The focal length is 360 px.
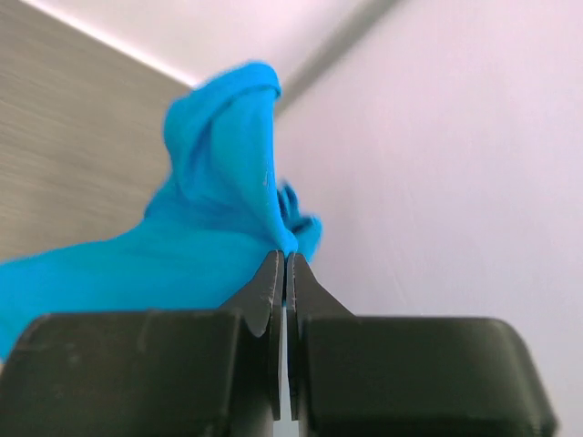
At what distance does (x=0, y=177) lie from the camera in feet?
1.618

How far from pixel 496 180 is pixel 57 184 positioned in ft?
1.922

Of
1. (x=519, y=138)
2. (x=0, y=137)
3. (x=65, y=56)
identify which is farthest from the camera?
(x=65, y=56)

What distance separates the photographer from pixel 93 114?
60.0 centimetres

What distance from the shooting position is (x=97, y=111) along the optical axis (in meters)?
0.604

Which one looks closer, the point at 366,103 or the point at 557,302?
the point at 557,302

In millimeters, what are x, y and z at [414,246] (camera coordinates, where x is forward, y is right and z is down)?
(400, 136, 32)

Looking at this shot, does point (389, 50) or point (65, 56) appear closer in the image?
point (389, 50)

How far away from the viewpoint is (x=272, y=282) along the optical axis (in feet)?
0.346

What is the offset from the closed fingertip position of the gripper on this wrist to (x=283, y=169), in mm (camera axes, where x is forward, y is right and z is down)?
(538, -15, -111)

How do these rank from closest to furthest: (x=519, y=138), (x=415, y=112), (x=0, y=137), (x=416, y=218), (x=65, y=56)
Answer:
(x=519, y=138) < (x=416, y=218) < (x=415, y=112) < (x=0, y=137) < (x=65, y=56)

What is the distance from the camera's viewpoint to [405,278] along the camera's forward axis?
39.6 centimetres

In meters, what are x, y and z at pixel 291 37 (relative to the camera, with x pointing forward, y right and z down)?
(0.657, -0.003, -0.334)

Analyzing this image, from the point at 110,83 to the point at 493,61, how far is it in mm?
606

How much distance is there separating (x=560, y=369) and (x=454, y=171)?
8.08 inches

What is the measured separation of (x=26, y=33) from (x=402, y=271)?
689 mm

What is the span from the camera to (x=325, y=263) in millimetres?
507

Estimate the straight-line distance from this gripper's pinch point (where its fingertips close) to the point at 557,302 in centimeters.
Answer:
26.2

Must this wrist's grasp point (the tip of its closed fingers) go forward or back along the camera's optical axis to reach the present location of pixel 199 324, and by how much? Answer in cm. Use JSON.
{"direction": "back", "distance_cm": 11.5}

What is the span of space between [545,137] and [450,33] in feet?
0.658

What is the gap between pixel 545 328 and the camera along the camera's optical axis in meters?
0.288

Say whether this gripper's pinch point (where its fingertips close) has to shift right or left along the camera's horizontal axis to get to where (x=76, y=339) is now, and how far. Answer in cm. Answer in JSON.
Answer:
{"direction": "left", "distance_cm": 1.8}

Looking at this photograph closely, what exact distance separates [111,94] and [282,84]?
0.332m

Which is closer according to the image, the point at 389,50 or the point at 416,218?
the point at 416,218

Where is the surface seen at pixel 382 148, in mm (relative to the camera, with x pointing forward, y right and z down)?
(482, 121, -94)

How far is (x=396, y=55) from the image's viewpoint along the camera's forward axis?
0.516m

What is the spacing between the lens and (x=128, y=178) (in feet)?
1.968
